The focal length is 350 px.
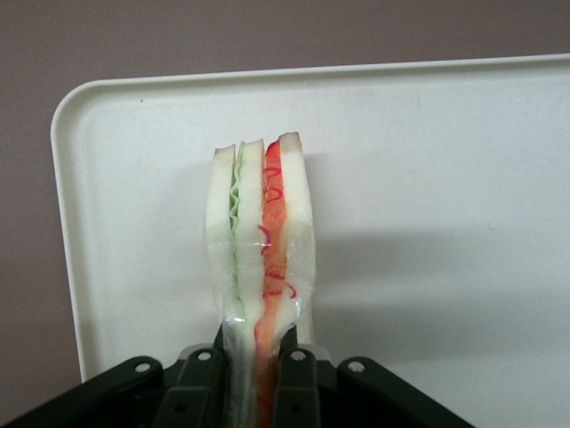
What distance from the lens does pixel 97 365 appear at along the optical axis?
0.232 m

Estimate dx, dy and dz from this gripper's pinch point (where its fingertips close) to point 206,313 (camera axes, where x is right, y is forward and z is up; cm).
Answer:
(-4.2, 6.8, -1.1)

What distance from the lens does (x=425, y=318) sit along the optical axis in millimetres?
238

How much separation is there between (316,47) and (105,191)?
0.165 metres

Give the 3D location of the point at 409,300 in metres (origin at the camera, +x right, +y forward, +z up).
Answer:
(0.083, 0.236, -0.056)

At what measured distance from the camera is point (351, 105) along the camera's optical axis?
0.735 ft

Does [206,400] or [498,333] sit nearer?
[206,400]

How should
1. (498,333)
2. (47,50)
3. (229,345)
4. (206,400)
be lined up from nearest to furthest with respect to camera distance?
(206,400) → (229,345) → (47,50) → (498,333)

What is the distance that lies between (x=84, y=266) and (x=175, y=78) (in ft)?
0.444

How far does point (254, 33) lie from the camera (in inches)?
8.64

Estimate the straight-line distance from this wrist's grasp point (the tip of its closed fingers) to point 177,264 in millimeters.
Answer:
92

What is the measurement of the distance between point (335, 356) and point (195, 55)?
0.220 metres

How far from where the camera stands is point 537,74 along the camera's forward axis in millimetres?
226

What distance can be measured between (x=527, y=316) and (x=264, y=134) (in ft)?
0.726

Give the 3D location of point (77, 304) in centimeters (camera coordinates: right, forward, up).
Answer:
(-13.6, 22.3, -5.6)

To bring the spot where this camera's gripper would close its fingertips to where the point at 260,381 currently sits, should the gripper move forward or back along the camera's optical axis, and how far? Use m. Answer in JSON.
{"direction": "back", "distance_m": 0.041}

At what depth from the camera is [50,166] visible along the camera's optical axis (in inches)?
8.82

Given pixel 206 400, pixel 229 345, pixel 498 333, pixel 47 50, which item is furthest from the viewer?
pixel 498 333

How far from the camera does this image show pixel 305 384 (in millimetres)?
100

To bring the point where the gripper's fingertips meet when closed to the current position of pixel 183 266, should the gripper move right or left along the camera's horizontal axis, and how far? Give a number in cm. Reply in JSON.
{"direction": "left", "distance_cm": 5.7}

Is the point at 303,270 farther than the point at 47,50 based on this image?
No

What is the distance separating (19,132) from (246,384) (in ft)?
0.720

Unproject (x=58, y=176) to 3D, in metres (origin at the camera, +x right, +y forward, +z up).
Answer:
(-0.142, 0.213, 0.026)

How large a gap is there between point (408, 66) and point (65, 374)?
0.307 meters

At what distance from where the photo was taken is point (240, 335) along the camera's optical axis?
130mm

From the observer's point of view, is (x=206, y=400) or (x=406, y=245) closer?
(x=206, y=400)

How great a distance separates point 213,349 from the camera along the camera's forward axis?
0.400ft
